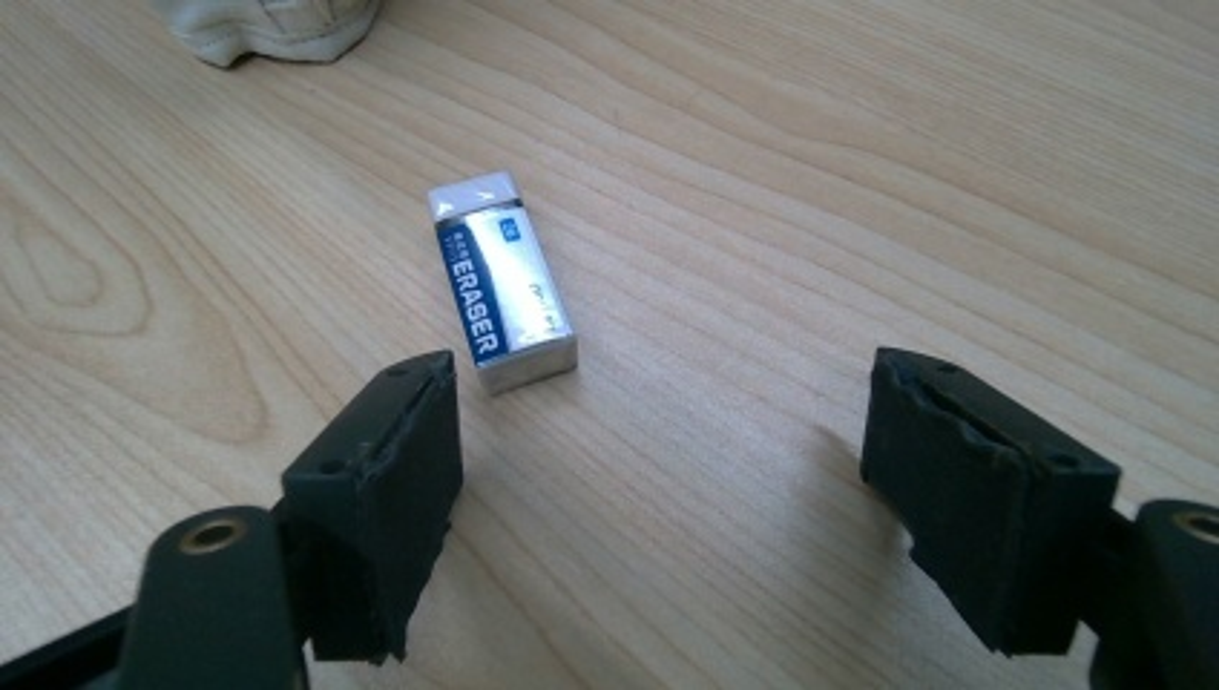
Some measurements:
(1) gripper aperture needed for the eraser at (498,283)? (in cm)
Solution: Around 1.7 cm, I'd say.
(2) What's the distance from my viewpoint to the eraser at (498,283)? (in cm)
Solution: The camera is 10.8 cm from the eraser at (498,283).
